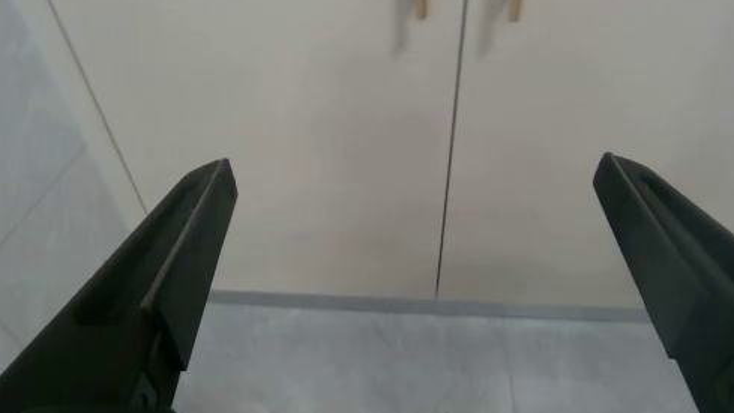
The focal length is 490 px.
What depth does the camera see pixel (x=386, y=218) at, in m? about 0.607 metres
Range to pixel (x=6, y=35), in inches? about 17.6 inches
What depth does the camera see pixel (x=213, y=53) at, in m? about 0.468 metres
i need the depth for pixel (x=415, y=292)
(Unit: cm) about 70.7 centimetres
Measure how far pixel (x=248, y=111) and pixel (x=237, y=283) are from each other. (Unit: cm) about 30.5 centimetres
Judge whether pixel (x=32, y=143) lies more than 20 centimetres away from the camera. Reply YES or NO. YES
